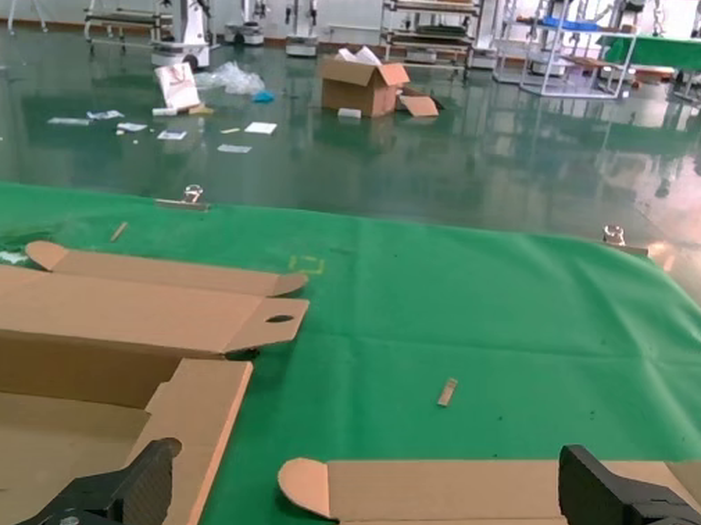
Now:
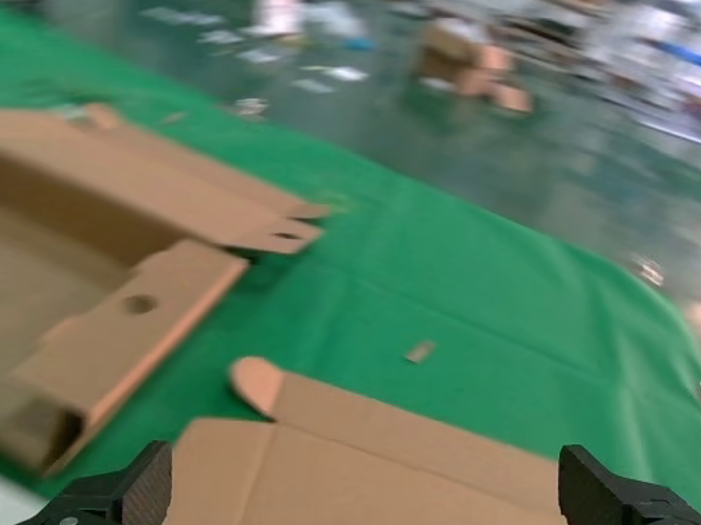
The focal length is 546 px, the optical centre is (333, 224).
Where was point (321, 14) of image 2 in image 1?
[218, 79]
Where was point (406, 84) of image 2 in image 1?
[319, 121]
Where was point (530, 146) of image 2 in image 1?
[452, 145]
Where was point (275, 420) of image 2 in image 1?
[338, 519]
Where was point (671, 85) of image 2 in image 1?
[554, 54]
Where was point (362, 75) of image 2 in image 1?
[276, 125]
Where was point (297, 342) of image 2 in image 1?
[328, 426]
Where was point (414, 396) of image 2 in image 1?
[461, 441]
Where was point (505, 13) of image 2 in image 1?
[387, 30]
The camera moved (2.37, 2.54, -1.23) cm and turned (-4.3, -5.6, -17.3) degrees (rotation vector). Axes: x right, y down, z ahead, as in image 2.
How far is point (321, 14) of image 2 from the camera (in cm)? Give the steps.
Same point in image 1: (218, 79)
Lens distortion: small
Without the rotation = (218, 79) rotated by (4.3, 5.6, 17.3) degrees = (325, 16)
Shift in x = 325 - 321 = 4 px, too small to triangulate
Estimated depth ≈ 477.9 cm
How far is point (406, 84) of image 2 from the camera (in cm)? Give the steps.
Same point in image 1: (319, 121)
Lens distortion: small
Without the rotation = (319, 121) rotated by (4.3, 5.6, 17.3) degrees = (410, 86)
Shift in x = 410 - 406 = 4 px, too small to triangulate
Estimated depth ≈ 393.9 cm
